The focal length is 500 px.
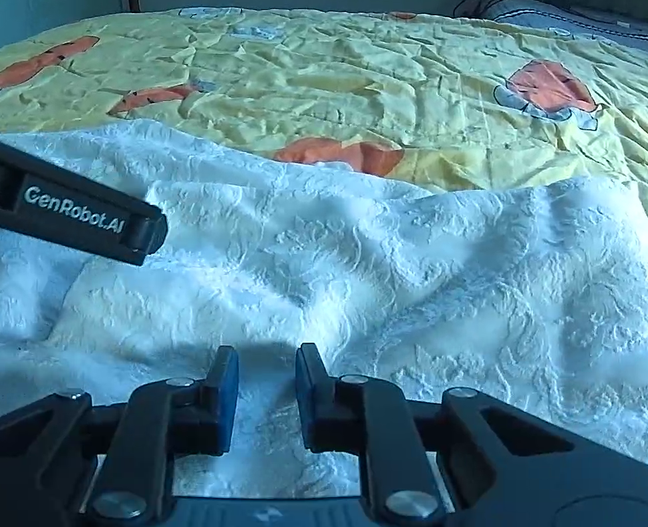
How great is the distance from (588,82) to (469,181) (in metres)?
0.307

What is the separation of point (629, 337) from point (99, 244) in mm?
157

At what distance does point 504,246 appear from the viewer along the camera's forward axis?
0.583 feet

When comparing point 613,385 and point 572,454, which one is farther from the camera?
point 613,385

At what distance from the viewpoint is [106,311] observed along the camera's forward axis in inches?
6.49

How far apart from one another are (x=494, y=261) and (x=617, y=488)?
125mm

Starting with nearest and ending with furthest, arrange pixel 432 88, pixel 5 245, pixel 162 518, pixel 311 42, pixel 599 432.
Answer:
pixel 162 518
pixel 599 432
pixel 5 245
pixel 432 88
pixel 311 42

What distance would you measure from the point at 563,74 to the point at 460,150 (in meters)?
0.285

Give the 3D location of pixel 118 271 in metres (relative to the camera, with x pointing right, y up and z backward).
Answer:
(-0.076, -0.003, -0.173)

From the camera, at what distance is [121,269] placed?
0.570 ft

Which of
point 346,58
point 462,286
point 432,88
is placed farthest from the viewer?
point 346,58

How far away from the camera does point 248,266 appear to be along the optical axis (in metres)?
0.188

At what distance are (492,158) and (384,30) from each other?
0.373m

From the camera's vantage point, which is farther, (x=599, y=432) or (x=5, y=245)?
(x=5, y=245)

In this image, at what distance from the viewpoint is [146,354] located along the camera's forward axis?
160 millimetres

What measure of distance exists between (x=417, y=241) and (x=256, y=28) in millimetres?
506

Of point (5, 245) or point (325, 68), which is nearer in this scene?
point (5, 245)

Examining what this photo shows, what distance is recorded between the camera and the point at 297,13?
67.8cm

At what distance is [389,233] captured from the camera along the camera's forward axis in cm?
19.7

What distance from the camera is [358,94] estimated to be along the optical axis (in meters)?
0.383

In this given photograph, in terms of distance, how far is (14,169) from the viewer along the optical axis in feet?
0.325

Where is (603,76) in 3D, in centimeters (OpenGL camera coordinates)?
(32.7, 20.7, -47.7)

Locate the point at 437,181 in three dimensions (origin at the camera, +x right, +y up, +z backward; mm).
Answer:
(65, 46, -275)
